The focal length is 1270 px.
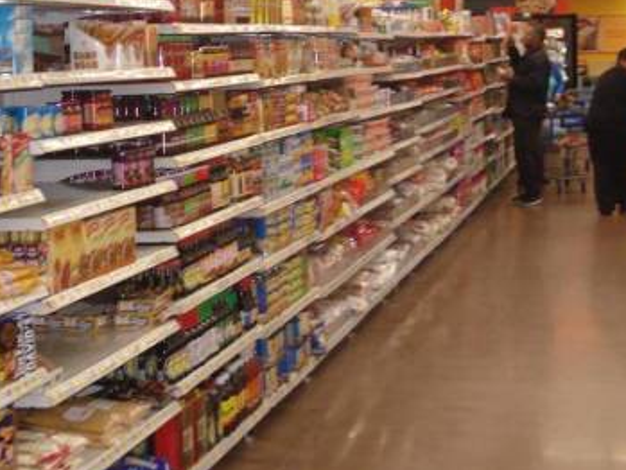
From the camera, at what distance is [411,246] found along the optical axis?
10.3 meters

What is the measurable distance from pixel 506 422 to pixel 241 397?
4.35 ft

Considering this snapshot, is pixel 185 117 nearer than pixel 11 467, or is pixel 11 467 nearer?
pixel 11 467

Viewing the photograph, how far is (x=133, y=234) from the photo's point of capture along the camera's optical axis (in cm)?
476

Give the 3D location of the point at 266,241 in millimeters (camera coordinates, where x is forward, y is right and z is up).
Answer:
(6378, -233, -29)

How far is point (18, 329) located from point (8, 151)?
578 mm

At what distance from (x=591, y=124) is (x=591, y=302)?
440 centimetres

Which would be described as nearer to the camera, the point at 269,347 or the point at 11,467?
the point at 11,467

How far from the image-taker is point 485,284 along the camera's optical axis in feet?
31.9

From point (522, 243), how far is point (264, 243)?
5.65 m

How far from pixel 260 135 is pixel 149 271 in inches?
52.8

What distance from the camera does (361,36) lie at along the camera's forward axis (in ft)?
30.9

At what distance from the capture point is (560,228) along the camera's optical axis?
12.3 meters

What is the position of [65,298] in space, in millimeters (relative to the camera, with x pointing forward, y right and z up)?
(4165, -806, -205)

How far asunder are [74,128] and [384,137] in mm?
5384

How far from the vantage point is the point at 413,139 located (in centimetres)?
1066

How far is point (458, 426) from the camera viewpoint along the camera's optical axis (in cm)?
617

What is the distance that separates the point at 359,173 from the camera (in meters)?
8.82

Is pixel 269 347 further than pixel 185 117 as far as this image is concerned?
Yes

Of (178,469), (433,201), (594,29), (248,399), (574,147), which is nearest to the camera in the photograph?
(178,469)

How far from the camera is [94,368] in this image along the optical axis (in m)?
4.42

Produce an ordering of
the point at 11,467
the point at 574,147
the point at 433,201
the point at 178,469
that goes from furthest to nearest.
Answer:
the point at 574,147
the point at 433,201
the point at 178,469
the point at 11,467

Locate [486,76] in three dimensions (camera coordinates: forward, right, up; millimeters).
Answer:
(16104, 2228, 2032)
